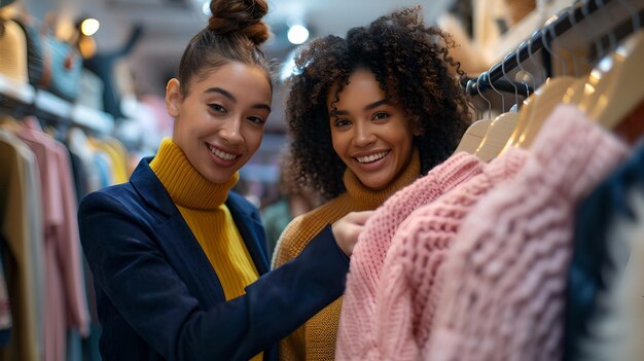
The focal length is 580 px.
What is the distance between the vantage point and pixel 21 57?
2031 mm

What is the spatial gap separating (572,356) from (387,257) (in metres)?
0.22

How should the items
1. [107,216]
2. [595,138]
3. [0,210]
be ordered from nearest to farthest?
[595,138]
[107,216]
[0,210]

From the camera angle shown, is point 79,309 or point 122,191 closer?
point 122,191

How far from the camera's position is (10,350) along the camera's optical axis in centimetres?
182

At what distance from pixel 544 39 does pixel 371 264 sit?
0.39 meters

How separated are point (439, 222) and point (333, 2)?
12.4ft

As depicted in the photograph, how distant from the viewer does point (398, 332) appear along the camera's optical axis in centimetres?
63

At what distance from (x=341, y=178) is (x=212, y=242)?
35cm

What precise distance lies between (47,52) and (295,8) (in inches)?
88.7

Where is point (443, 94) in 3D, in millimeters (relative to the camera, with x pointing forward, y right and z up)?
(1212, 255, 181)

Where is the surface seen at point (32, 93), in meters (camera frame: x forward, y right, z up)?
(2.18, -1.09, 0.33)

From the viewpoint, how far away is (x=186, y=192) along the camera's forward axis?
1.22m

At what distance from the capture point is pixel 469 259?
53 centimetres

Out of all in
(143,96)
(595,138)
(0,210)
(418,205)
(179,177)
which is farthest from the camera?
(143,96)

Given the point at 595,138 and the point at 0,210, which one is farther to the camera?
the point at 0,210

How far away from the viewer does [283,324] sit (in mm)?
813

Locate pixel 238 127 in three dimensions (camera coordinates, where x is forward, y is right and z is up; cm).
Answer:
(119, -17, 11)

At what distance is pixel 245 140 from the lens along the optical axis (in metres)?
1.22

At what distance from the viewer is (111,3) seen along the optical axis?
4164 mm

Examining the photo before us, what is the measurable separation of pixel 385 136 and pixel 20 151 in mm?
1275

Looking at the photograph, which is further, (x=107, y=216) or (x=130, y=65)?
(x=130, y=65)

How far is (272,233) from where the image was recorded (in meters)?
3.23
